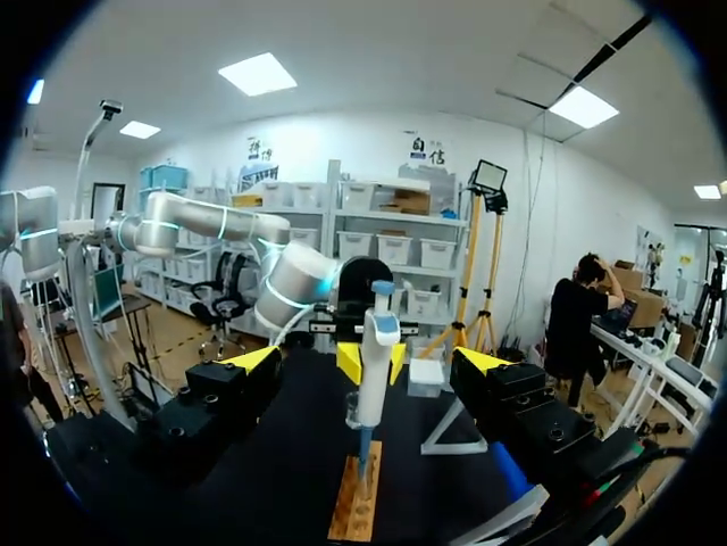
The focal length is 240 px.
Seen from the camera, the pipette at pixel x=370, y=353 lies at a depth of 19 centimeters.
Seen from the camera, pixel x=381, y=366 lies at a depth of 19 centimeters.
Seen from the camera, pixel x=289, y=342 lies further off than pixel x=351, y=334 by about 162 centimeters.
The camera is separated from pixel x=324, y=220 by 198 centimeters.
In this image, the depth of pixel x=476, y=454 is roughly 39 centimeters.
From the viewpoint of this photo, pixel x=374, y=84 is 183 centimeters away.
The distance of pixel x=351, y=334 from the pipette at pixel x=370, y=353 is about 9 centimeters.
